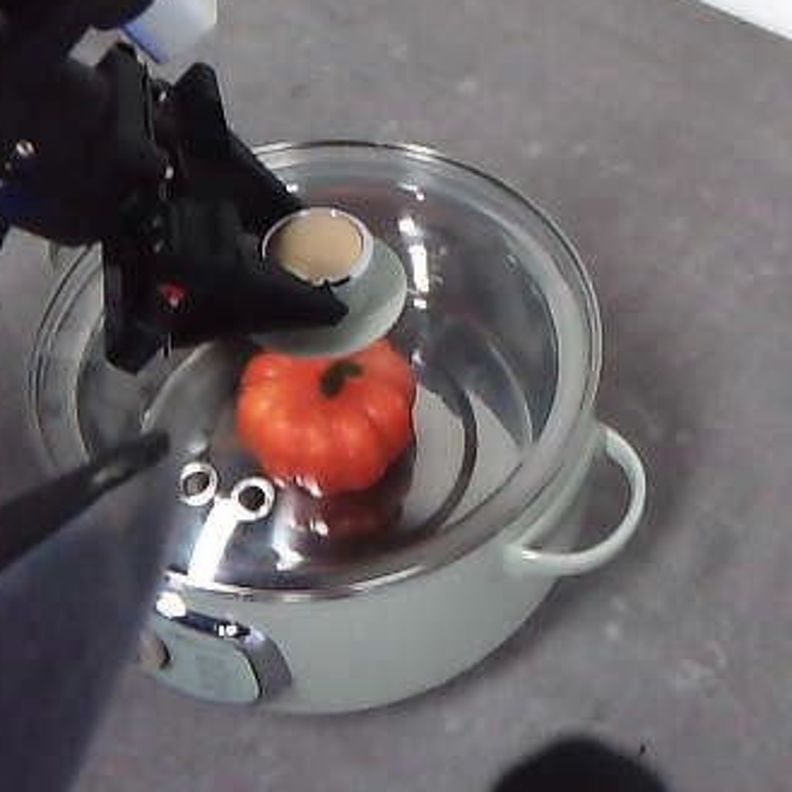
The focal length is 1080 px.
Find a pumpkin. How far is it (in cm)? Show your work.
Location: (328, 417)
Edge pixels: (240, 434), (412, 417)
Apparent size = sqrt((412 - 240)^2 + (434 - 417)^2) = 173 px
True size: about 7.6 cm
Distance from the camera = focal length * true size / apparent size = 1080 * 7.6 / 173 = 47.4 cm
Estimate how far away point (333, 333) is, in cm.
42.7
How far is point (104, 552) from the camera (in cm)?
10.8
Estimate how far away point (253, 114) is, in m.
0.747
